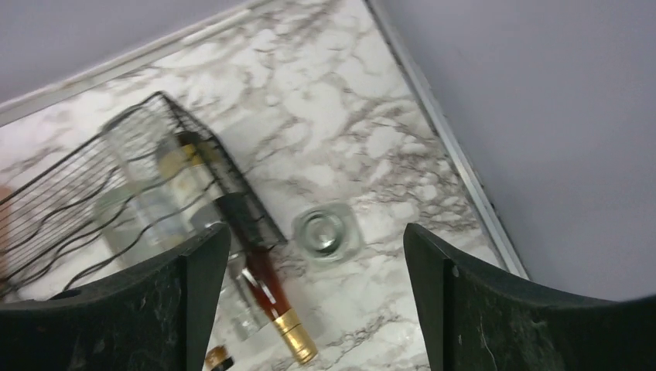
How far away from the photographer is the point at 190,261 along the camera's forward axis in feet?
0.345

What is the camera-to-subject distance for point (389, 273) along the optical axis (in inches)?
17.82

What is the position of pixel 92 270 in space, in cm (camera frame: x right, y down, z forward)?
(-34.1, 11.9, 47.7)

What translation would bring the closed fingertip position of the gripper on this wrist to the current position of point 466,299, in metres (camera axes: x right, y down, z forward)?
(0.040, 0.009, -0.066)

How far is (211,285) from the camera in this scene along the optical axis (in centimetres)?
12.5

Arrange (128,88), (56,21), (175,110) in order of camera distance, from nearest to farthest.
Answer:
(175,110), (56,21), (128,88)

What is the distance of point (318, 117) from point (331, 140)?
4.0 cm

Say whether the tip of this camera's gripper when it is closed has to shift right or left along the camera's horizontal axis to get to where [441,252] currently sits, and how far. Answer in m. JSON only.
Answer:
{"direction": "right", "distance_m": 0.040}

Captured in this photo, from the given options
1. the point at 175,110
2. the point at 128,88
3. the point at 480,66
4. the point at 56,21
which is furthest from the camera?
the point at 128,88

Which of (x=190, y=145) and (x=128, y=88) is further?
(x=128, y=88)

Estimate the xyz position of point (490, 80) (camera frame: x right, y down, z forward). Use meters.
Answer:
(0.184, -0.123, 0.382)

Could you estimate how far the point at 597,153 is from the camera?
0.934ft

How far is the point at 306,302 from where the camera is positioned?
452 millimetres

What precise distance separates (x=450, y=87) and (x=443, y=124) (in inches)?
2.07

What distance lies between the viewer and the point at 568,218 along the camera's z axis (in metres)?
0.354

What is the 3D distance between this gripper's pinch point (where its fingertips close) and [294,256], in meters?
0.327

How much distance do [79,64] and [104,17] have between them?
106 mm

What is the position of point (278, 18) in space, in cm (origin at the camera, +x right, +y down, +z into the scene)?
(-8.1, -26.9, 53.3)

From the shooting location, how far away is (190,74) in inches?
20.65

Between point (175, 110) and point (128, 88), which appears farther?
point (128, 88)

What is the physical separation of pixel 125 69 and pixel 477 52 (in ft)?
1.713

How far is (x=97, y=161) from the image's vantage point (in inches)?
19.95

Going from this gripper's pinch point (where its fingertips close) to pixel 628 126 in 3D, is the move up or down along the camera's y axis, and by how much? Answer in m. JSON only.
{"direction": "up", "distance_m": 0.065}

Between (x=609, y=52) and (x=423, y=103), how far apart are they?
268 mm

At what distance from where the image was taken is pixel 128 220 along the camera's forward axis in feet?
1.302

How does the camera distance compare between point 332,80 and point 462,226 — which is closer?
point 462,226

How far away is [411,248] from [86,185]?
0.542 m
